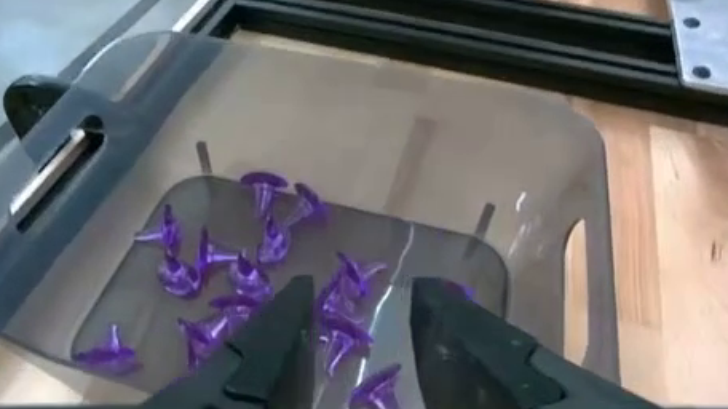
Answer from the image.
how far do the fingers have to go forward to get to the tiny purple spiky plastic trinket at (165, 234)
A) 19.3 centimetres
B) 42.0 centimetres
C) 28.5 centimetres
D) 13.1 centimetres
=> D) 13.1 centimetres
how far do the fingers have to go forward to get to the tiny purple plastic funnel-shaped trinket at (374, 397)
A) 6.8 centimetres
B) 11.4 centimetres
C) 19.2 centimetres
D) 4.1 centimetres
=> A) 6.8 centimetres
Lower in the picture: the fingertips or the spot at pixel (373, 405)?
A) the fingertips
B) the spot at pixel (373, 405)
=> B) the spot at pixel (373, 405)
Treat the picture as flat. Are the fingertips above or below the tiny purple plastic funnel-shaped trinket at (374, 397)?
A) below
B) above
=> B) above
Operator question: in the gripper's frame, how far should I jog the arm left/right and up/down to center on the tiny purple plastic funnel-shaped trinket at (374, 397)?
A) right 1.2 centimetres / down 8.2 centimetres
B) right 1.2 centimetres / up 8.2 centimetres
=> A) right 1.2 centimetres / down 8.2 centimetres
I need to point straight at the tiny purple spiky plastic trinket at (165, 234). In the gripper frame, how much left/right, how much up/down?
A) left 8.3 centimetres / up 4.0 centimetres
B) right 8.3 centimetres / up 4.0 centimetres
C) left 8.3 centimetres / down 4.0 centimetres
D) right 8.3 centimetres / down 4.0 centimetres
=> C) left 8.3 centimetres / down 4.0 centimetres
